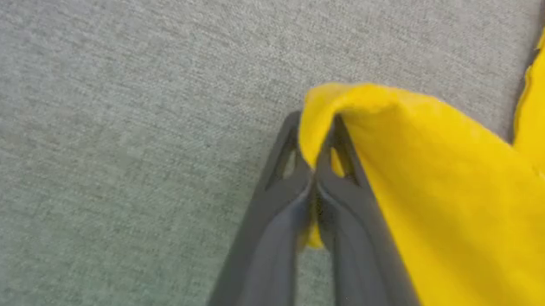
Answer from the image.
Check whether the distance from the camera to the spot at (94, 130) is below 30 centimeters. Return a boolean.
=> True
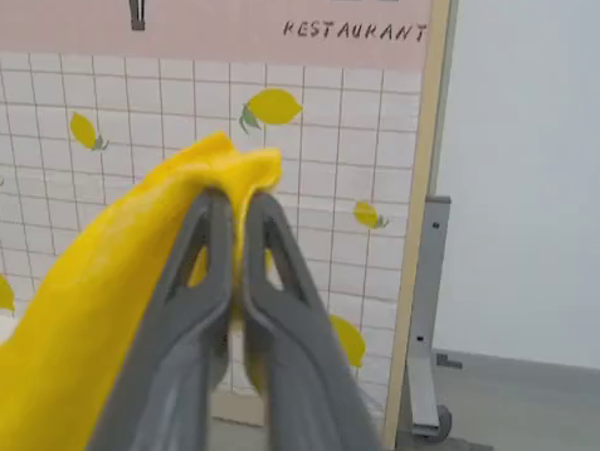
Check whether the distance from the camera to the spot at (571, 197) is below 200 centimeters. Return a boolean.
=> True
